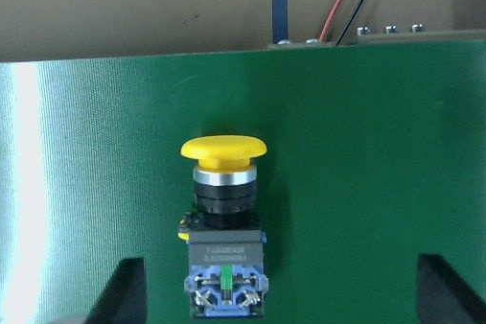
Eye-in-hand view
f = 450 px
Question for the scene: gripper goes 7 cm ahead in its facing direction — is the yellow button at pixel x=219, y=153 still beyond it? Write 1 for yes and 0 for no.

0

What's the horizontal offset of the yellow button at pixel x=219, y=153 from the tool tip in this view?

Left 2.5 cm.

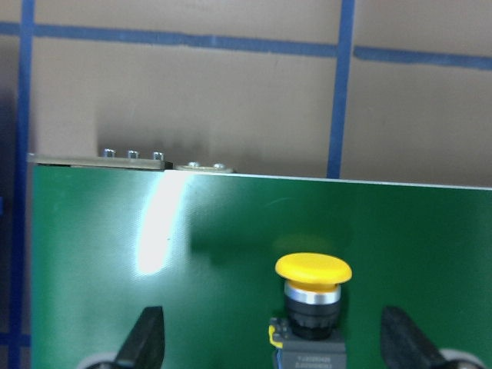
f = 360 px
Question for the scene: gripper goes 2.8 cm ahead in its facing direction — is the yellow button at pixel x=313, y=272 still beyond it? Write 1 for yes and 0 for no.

1

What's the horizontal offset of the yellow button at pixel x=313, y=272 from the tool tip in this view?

Right 2.3 cm.

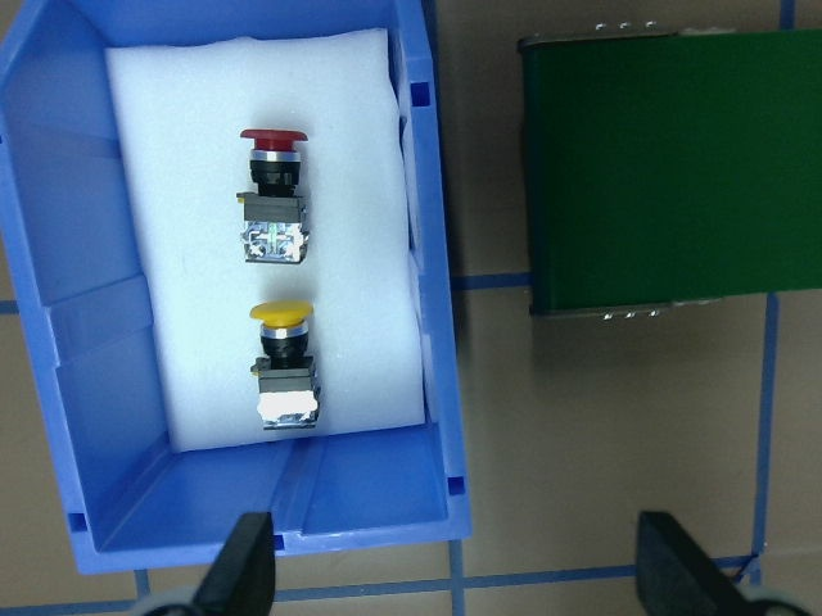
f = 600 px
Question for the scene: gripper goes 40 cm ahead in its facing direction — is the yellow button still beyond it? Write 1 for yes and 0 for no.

0

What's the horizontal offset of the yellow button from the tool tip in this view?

Left 9.1 cm.

